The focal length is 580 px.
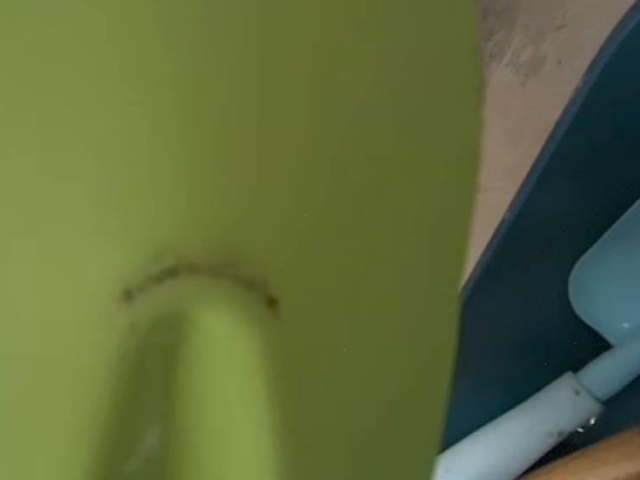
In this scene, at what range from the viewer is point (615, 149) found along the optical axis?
25.1 cm

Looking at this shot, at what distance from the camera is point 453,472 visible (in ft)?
0.86

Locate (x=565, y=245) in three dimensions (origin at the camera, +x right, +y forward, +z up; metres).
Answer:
(0.091, 0.262, -0.005)

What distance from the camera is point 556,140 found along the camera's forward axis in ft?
0.82

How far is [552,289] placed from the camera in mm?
269

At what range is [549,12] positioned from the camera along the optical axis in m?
0.43

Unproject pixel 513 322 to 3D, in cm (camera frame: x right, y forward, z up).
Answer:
(7.8, 27.3, -3.5)

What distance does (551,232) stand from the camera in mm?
261

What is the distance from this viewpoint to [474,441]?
0.27 metres

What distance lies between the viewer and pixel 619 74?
0.24 meters

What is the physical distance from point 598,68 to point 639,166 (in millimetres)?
38

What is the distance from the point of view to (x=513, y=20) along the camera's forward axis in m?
0.47

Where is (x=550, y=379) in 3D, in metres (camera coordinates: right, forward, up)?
(0.097, 0.284, -0.060)
